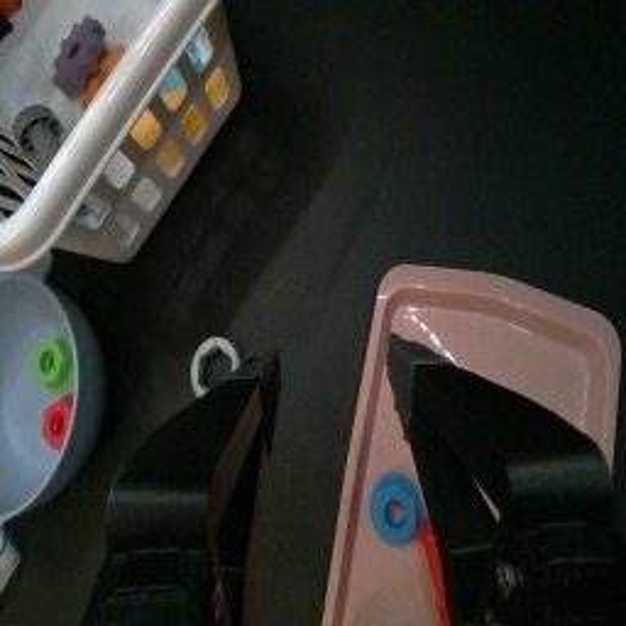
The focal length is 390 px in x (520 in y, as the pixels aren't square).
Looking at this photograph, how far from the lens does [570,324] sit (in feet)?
0.724

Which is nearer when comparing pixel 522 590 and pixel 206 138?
pixel 522 590

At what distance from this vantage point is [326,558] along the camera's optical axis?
0.237 meters

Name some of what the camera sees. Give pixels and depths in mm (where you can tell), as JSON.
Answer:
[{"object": "small white ring", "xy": [221, 363]}, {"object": "pink tray", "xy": [502, 368], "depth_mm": 231}]

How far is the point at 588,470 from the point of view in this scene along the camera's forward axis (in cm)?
7.1

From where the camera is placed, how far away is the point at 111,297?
30.1 cm

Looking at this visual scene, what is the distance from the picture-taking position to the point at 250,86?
0.991 feet

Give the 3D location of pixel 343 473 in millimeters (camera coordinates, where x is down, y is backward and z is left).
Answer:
(75, -243, -20)

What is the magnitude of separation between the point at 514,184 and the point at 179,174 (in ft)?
0.763

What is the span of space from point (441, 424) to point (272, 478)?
174 millimetres

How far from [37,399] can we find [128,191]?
0.149 meters

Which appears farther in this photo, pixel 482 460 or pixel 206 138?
pixel 206 138

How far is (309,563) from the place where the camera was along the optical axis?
23.8 cm

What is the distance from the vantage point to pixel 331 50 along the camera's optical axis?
29.1 cm

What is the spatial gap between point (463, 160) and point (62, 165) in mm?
235

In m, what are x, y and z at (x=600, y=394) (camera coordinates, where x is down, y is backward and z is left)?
(0.034, -0.214, -0.162)

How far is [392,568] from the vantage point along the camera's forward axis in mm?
226

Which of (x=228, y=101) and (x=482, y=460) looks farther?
(x=228, y=101)
